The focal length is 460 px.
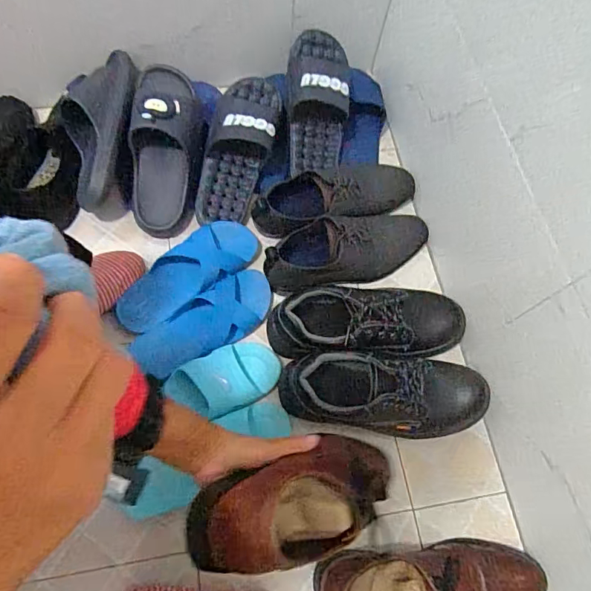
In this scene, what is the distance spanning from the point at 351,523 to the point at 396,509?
0.250 metres

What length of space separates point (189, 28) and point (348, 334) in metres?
0.648

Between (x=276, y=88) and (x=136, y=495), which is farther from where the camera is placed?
(x=276, y=88)

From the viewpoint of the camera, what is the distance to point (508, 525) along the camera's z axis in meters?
0.649

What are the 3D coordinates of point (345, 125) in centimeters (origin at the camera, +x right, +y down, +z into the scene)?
(8.5, -29.2, 79.2)

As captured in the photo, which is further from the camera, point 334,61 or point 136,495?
point 334,61

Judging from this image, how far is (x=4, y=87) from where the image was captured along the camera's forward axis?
36.48 inches

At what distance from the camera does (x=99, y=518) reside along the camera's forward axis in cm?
61.8

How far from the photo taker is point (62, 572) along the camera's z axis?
60.2cm

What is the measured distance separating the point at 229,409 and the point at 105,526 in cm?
22.4

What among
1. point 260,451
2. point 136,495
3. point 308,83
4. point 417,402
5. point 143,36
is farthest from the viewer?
point 143,36

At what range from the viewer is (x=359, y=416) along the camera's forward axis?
62.0 cm

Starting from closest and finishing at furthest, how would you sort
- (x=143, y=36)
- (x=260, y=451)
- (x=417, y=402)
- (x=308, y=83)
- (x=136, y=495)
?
(x=136, y=495) → (x=260, y=451) → (x=417, y=402) → (x=308, y=83) → (x=143, y=36)

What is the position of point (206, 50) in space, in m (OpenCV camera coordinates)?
(-0.175, -0.478, 0.890)

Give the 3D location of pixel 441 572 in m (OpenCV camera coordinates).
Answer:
(0.166, 0.316, 0.543)

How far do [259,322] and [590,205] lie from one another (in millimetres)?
561

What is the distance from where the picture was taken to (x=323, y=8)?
81.0 cm

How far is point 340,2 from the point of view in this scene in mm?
800

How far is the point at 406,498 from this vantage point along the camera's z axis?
0.659 meters

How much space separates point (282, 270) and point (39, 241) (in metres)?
0.497

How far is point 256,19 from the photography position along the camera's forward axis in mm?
831

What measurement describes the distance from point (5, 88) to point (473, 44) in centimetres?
93.5
